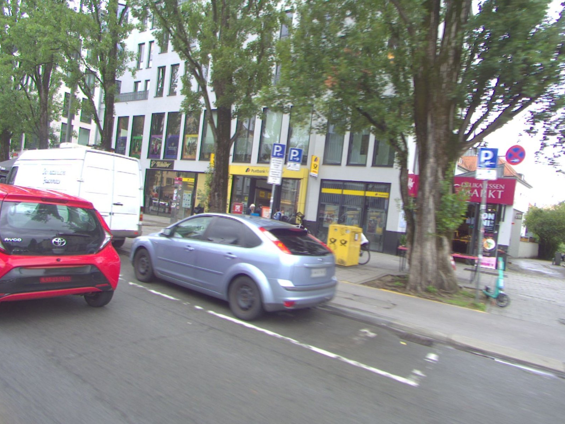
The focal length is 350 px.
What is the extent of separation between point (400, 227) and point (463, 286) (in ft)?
29.3

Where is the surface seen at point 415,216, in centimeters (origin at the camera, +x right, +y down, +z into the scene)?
(344, 11, 883)

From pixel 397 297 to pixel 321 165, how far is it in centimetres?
1322

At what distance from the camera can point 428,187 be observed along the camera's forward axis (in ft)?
28.1

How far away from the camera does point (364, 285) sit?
8.57 metres

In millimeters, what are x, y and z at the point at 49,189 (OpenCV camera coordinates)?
(-5943, -544, 9223)

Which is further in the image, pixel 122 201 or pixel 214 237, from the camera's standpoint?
pixel 122 201

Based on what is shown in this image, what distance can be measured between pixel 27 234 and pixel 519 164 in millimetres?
8152

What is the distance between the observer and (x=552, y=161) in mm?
7620

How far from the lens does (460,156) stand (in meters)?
8.56

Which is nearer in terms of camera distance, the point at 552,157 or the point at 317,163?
the point at 552,157

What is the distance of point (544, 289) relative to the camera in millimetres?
11067

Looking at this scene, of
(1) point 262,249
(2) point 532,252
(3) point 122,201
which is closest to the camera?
(1) point 262,249

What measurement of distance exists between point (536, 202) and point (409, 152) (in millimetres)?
38584

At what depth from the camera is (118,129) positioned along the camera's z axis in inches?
1247

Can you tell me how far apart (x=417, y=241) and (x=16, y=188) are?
11305mm

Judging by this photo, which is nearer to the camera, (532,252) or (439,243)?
(439,243)

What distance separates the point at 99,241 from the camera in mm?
4370

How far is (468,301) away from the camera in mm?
7650

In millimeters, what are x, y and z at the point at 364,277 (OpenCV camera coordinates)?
(2290, 1749, 9589)

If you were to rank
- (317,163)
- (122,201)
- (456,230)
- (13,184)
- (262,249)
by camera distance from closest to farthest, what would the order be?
(262,249) < (456,230) < (122,201) < (13,184) < (317,163)

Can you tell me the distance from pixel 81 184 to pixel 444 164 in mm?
8853

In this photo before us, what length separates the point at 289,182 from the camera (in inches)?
906
